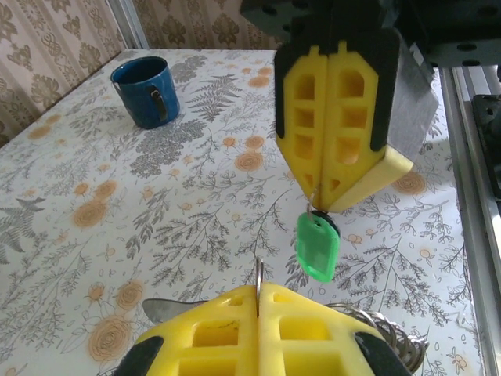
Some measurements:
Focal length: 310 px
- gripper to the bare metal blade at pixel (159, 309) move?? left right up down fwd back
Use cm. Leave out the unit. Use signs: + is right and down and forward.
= (-9.3, 16.2, 14.4)
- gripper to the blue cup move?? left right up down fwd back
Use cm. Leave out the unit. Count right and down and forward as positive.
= (-16.2, -1.8, 39.3)
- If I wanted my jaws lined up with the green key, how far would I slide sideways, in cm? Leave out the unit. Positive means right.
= 2.6
